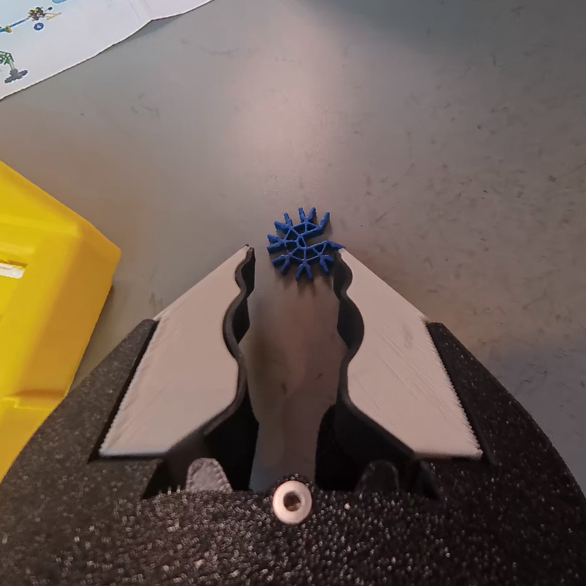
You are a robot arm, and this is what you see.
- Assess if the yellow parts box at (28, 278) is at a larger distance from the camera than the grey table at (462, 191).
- no
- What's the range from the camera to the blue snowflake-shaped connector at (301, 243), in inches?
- 6.3 in
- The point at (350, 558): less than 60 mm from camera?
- yes
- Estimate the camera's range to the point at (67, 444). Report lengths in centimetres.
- 6.5 cm
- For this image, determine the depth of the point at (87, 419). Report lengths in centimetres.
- 6.9 cm
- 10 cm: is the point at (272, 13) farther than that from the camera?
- yes
